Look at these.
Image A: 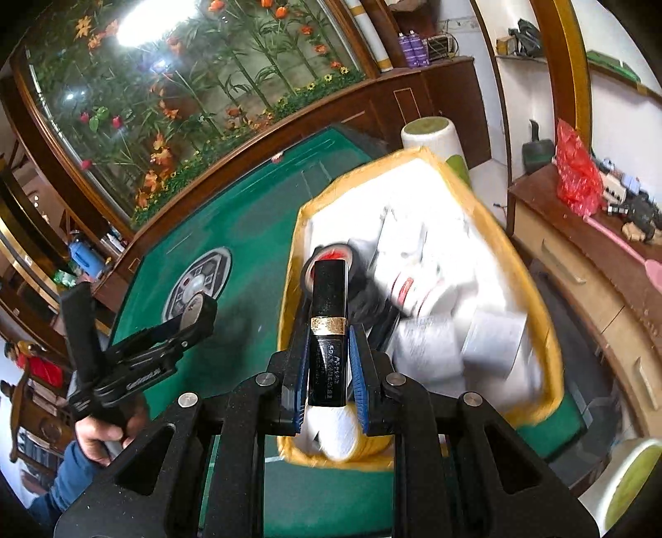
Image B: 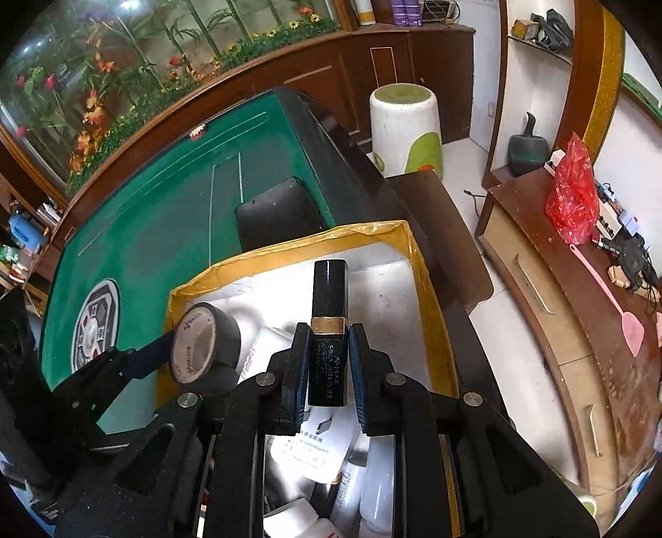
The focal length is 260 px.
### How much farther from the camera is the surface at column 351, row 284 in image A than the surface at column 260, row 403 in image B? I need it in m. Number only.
0.136

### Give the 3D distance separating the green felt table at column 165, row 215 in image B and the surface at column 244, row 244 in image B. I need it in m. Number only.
0.189

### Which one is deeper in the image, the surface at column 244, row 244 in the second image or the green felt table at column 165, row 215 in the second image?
green felt table at column 165, row 215 in the second image

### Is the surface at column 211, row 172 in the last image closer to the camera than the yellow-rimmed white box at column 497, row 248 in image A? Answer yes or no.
no

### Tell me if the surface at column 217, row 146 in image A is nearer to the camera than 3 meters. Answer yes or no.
yes

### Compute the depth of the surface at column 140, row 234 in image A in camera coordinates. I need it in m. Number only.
1.327

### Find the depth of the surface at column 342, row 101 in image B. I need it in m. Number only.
1.091

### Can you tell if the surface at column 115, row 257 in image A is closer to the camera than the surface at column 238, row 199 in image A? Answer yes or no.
no

